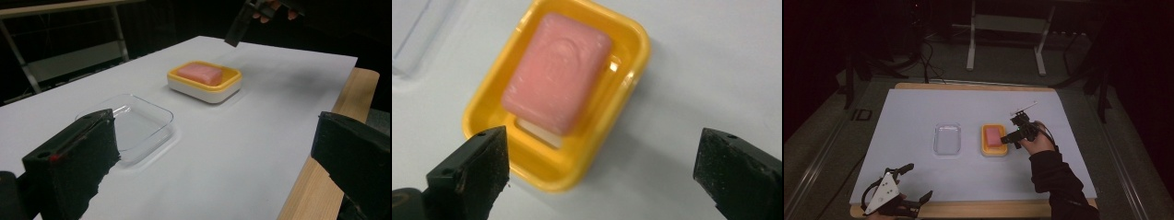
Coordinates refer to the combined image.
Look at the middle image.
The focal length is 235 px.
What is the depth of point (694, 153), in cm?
17.9
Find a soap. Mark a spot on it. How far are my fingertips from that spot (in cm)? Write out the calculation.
Where the fingertips would meet: at (596, 142), depth ≈ 11.2 cm
Soap: at (558, 81), depth ≈ 15.3 cm
Ahead = object depth - fingertip depth = 15.3 - 11.2 = 4.1 cm
Right of the fingertips ≈ -2.2 cm
Down from the fingertips ≈ -3.8 cm
Distance = √(ahead² + right² + down²) = √(4.1² + (-2.2)² + (-3.8)²) = 6.0 cm
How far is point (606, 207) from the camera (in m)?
0.180
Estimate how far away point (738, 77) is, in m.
0.183
